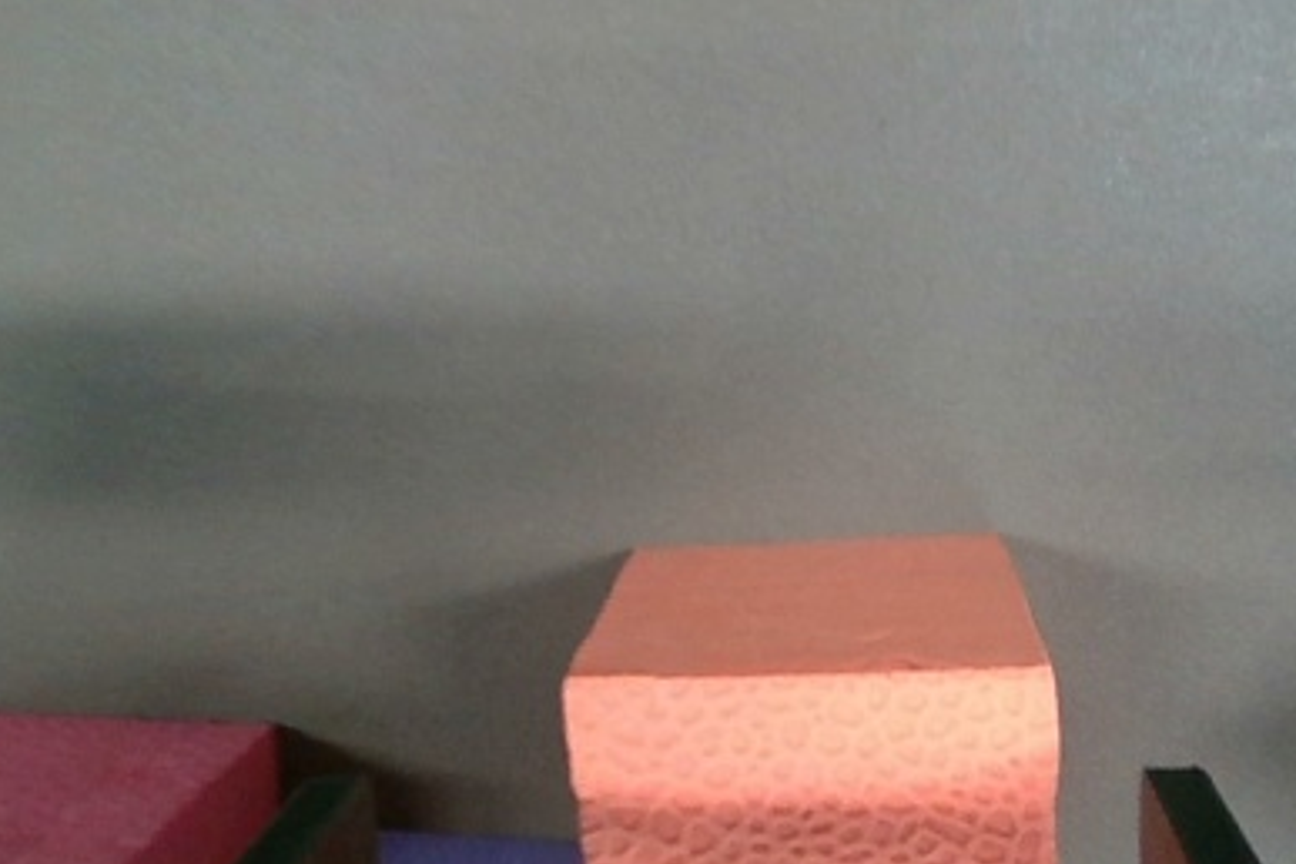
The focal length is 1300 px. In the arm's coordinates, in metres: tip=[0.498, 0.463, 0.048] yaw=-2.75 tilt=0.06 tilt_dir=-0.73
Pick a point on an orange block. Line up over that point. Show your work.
Orange block: pixel (812, 838)
Going straight down, the gripper lands at: (759, 795)
Offset right in the picture ~ 0.007 m
Offset up in the picture ~ 0.000 m
Picture right, in the arm's axes = (cos(yaw), sin(yaw)) = (cos(-2.75), sin(-2.75)) = (-0.924, -0.382)
Picture up, in the arm's axes = (-sin(yaw), cos(yaw)) = (0.382, -0.924)
Move = offset right * picture right + offset up * picture up = 0.007 * (-0.924, -0.382) + 0.000 * (0.382, -0.924) = (-0.006, -0.003) m
New position = tip + move = (0.498, 0.463) + (-0.006, -0.003) = (0.492, 0.460) m
Length of the move = sqrt((-0.006)**2 + (-0.003)**2) = 0.007 m
Lined up before moving (within 0.02 m)? 0.007 < 0.02, so yes
